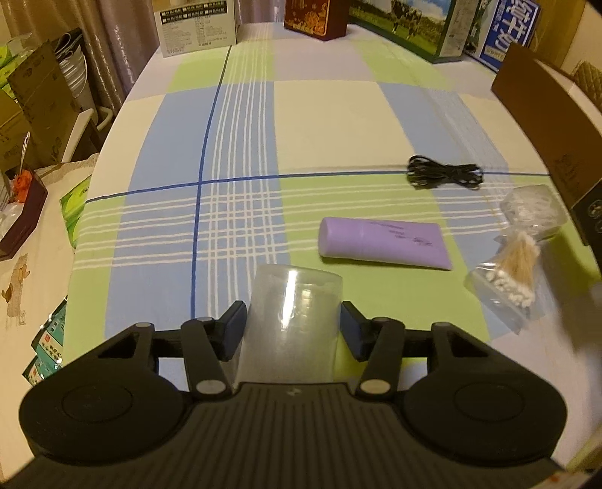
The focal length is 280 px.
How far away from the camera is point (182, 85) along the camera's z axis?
32.1 centimetres

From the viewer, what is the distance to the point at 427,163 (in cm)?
23.9

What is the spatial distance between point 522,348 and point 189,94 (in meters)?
0.454

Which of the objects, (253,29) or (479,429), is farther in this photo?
(253,29)

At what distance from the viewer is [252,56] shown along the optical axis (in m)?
0.365

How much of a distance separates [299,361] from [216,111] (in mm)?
278

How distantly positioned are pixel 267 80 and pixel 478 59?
52.1cm

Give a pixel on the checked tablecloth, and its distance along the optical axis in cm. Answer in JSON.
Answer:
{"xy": [241, 150], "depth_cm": 25.9}

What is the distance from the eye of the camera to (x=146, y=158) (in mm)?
253

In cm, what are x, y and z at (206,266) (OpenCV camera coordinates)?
(-6.4, 2.0, 19.9)

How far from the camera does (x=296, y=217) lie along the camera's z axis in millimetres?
223

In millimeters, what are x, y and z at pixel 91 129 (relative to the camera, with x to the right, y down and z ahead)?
(-884, -477, 924)

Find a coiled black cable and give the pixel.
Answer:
(444, 175)

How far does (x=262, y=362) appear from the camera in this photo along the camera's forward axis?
5.04 inches

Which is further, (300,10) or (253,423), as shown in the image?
(300,10)

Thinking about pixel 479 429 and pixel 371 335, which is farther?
pixel 371 335

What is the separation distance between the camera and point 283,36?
413mm

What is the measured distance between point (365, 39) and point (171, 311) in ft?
1.799

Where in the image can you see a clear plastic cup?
(291, 312)

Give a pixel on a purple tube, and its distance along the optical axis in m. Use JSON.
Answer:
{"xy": [384, 243], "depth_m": 0.190}

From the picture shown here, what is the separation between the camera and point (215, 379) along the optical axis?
63 millimetres
